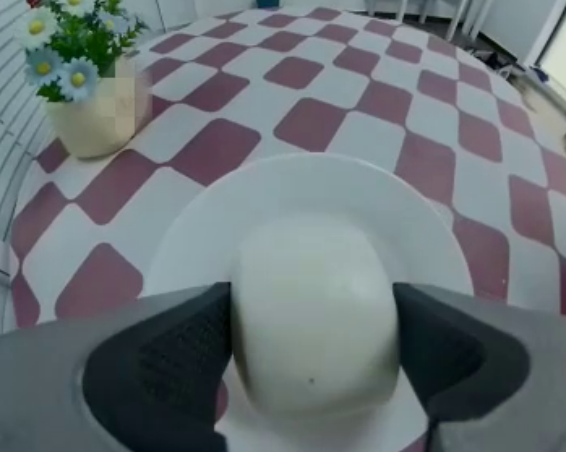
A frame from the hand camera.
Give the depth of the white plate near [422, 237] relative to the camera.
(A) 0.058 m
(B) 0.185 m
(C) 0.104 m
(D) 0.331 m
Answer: C
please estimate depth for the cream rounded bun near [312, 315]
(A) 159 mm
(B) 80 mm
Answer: B
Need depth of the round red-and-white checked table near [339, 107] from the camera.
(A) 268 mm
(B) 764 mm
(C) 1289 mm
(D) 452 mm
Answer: A
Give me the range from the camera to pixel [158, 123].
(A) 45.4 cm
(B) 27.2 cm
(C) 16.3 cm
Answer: B
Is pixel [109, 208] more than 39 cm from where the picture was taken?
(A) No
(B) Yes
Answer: A
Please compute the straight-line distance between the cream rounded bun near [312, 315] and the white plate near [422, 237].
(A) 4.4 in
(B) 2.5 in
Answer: B
